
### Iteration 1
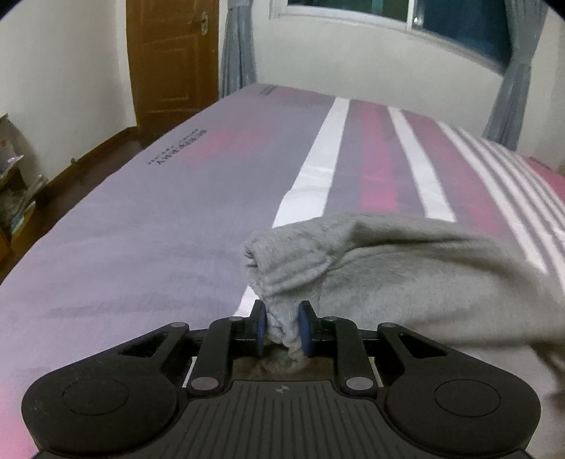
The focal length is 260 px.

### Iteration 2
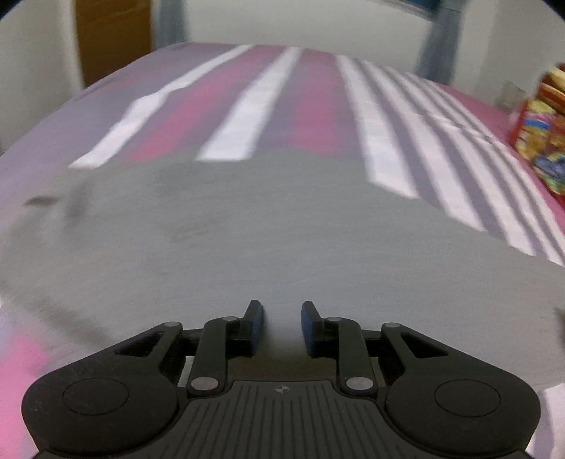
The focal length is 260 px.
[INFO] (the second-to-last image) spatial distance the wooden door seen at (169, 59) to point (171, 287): 78.1 inches.
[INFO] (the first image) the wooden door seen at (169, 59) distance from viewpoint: 57.6 inches.
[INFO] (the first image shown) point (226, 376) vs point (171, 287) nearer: Point (226, 376).
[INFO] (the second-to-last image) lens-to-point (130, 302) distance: 8.7 inches.
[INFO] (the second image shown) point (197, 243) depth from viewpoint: 7.5 inches.
